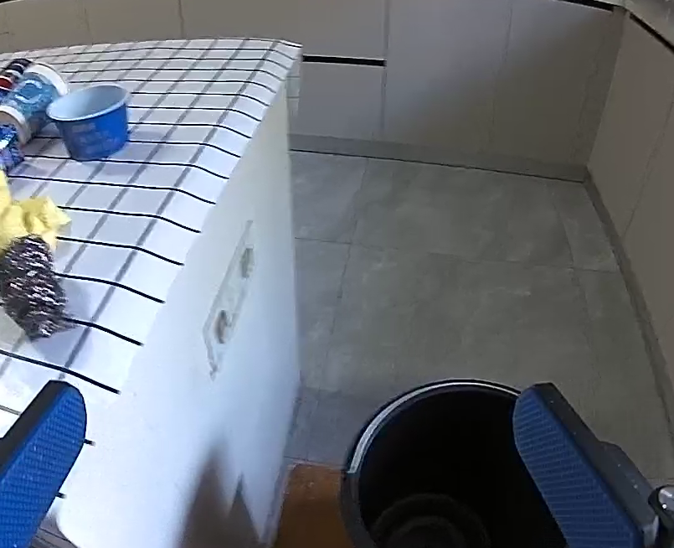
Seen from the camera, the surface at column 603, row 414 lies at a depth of 1.20 m.
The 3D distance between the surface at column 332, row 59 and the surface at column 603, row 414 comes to 1.45 m.
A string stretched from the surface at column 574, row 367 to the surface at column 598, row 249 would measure 0.56 m.
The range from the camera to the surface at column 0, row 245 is 0.33 m.
